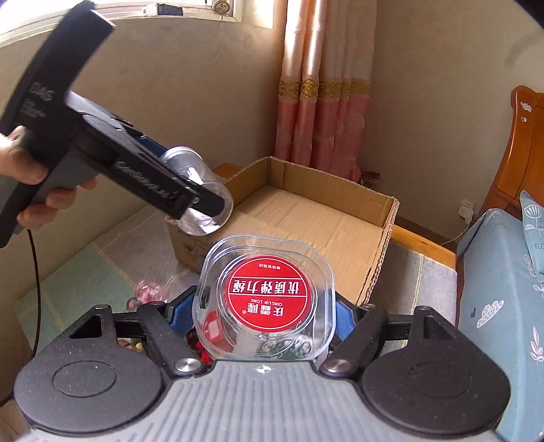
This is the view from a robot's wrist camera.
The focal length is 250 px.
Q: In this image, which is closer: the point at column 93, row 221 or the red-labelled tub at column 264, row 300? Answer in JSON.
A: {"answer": "red-labelled tub at column 264, row 300"}
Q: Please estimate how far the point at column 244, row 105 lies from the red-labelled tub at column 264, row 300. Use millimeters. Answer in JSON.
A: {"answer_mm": 615}
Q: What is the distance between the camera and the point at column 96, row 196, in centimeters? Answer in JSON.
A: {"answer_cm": 36.3}
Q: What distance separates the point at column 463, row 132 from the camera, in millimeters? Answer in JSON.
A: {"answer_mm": 854}
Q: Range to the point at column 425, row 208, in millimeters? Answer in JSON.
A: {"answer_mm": 1190}
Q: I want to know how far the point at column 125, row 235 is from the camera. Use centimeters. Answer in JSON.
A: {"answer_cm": 38.5}
